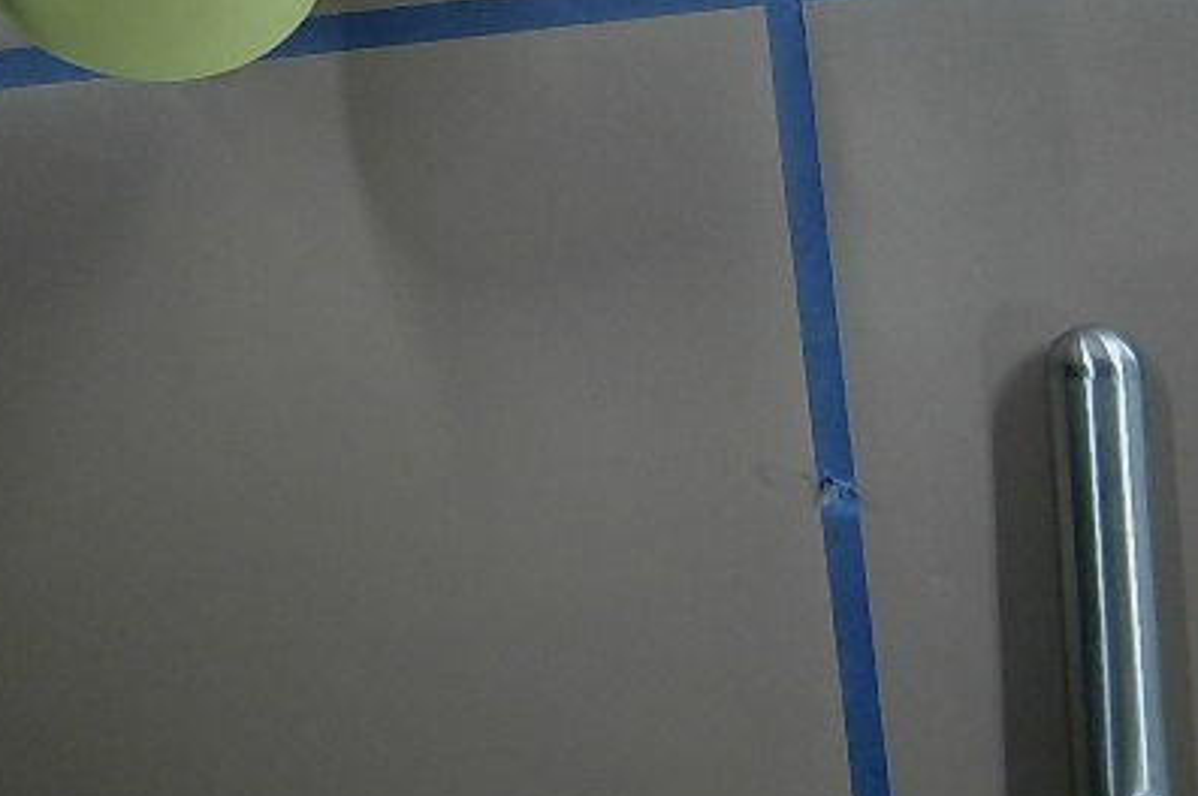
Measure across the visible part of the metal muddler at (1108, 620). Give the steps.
Real size ≈ 2.2 cm
Endpoints: (1069, 623), (1159, 617)
Size in pixels = √((1159 - 1069)² + (623 - 617)²) = 90 px
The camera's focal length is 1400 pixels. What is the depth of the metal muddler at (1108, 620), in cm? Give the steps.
Distance = focal length × real size / size in pixels = 1400 × 2.2 / 90 = 34.2 cm
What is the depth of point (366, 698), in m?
0.363
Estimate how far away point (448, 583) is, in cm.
36.4
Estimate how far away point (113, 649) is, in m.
0.361
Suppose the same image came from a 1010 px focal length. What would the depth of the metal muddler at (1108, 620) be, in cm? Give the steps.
Distance = focal length × real size / size in pixels = 1010 × 2.2 / 90 = 24.7 cm
